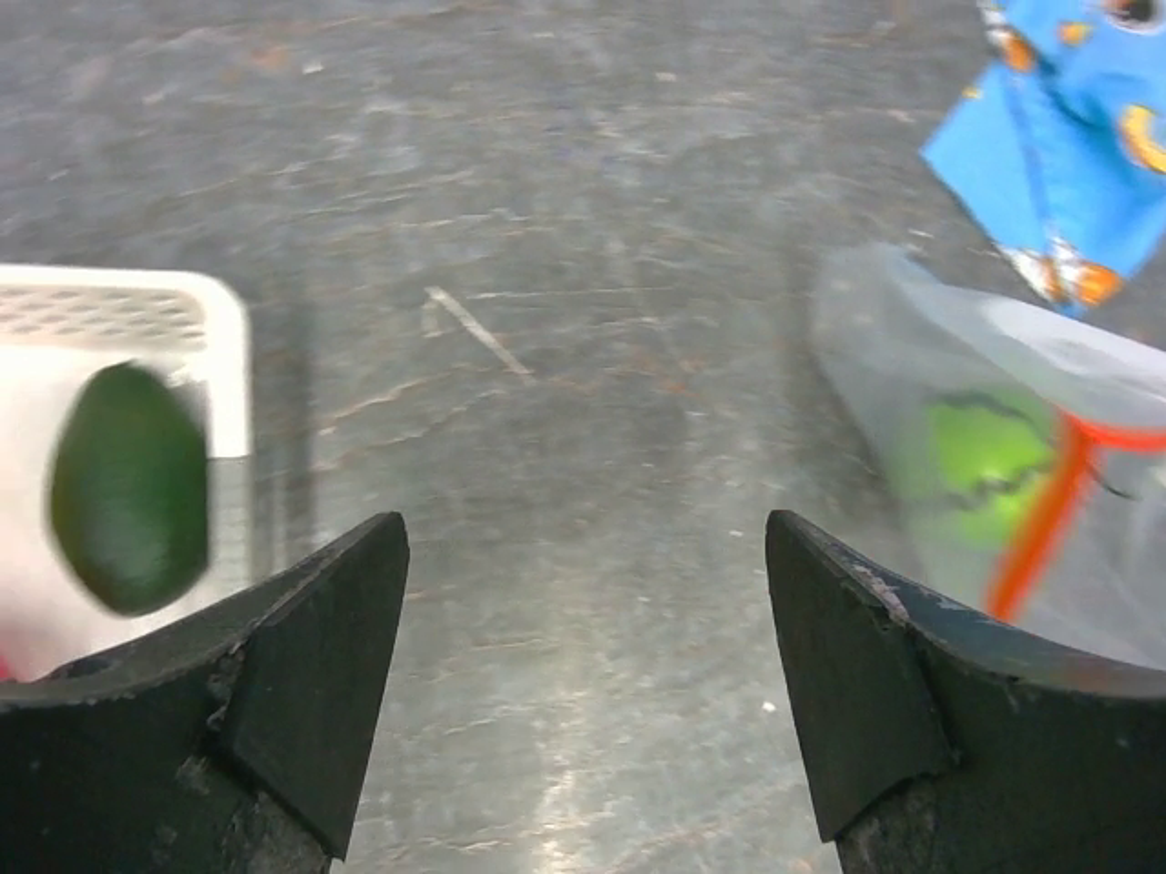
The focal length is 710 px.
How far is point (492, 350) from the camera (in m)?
0.359
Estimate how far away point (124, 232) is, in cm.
31.3
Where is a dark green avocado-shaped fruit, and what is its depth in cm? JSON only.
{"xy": [128, 499], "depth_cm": 25.3}
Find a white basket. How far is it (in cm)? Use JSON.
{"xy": [70, 319], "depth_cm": 27.0}
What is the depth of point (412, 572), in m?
0.338
